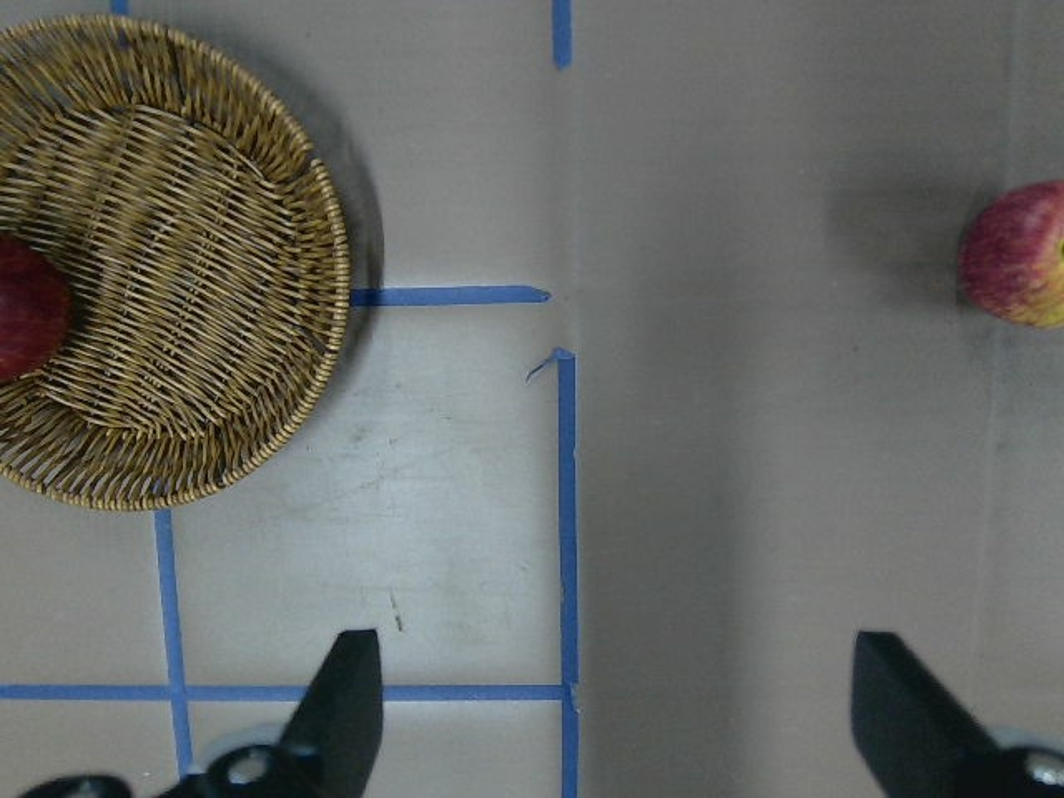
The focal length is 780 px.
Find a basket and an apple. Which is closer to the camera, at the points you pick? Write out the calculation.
Basket: at (160, 175), depth: about 41.3 cm
Apple: at (1009, 270), depth: about 37.3 cm
Comparison: 37.3 < 41.3
Closer to the camera: apple
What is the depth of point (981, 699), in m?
0.458
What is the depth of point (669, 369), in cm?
43.1
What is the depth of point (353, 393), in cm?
43.7
